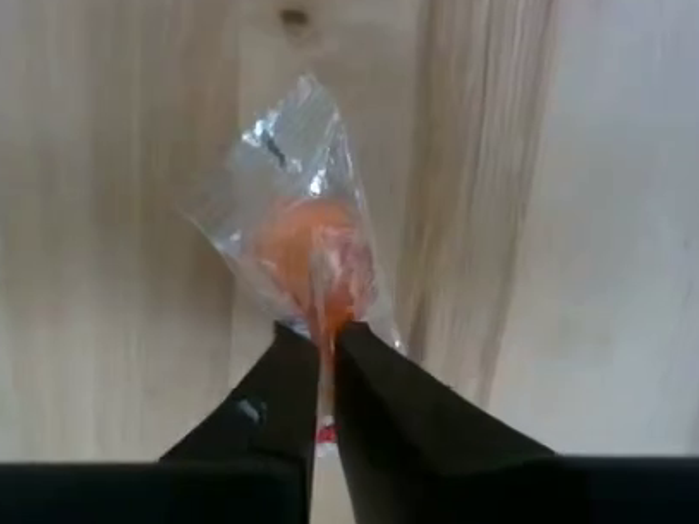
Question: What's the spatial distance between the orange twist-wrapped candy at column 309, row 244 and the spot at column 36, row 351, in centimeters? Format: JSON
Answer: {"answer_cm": 5.7}

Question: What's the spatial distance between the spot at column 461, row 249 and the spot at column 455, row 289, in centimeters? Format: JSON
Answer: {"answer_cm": 0.9}

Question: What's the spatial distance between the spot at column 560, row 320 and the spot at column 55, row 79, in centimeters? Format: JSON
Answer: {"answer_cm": 11.1}

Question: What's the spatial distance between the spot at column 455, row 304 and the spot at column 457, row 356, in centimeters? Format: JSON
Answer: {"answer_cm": 1.3}

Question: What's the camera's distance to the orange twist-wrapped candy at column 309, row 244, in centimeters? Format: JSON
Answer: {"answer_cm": 10.4}

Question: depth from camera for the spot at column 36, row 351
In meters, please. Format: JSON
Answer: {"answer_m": 0.102}

